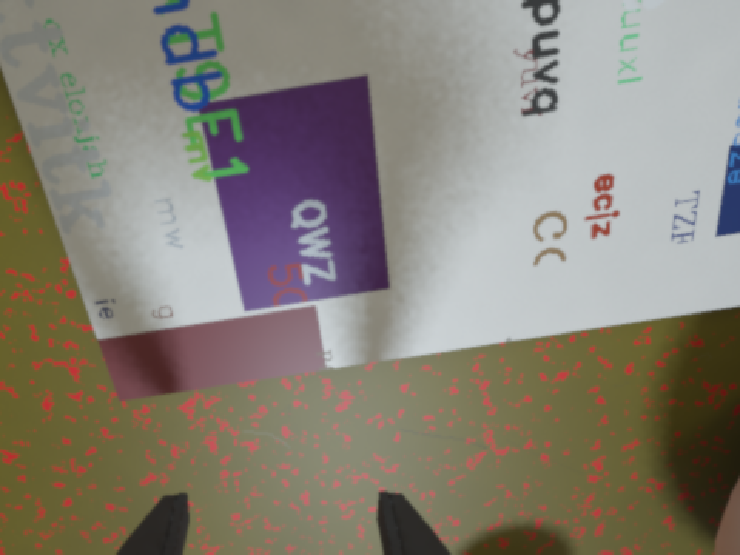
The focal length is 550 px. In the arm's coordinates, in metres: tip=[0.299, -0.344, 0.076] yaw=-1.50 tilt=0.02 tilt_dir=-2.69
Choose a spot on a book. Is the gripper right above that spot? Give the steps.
Book: at (398, 171)
Where the gripper would land: (282, 392)
Error right in the picture ≈ 0.025 m
Error up in the picture ≈ 0.075 m
Picture right, in the arm's axes = (cos(yaw), sin(yaw)) = (cos(-1.50), sin(-1.50)) = (0.071, -0.997)
Picture up, in the arm's axes = (-sin(yaw), cos(yaw)) = (0.997, 0.071)
Move = error right × picture right + error up × picture up = 0.025 × (0.071, -0.997) + 0.075 × (0.997, 0.071) = (0.077, -0.020) m
New position = tip + move = (0.299, -0.344) + (0.077, -0.020) = (0.376, -0.364) m
Distance to move = √(0.077² + (-0.020)²) = 0.080 m
Lined up (within 0.02 m)? 0.080 ≥ 0.02, so no
